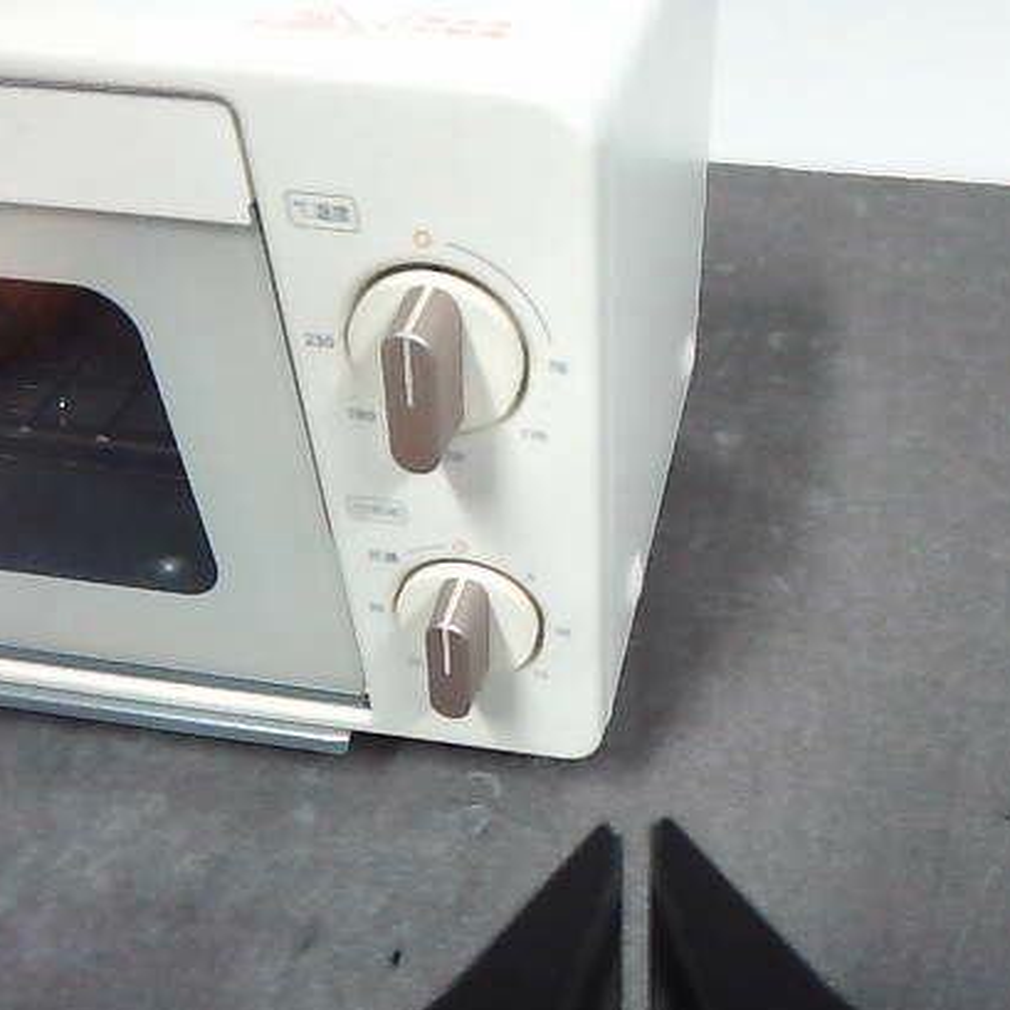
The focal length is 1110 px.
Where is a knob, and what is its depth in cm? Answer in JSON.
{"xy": [443, 351], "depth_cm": 20.7}
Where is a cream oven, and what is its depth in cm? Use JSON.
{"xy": [260, 346], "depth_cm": 23.0}
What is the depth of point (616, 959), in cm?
10.4
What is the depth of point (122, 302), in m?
0.229
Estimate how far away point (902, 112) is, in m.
0.635
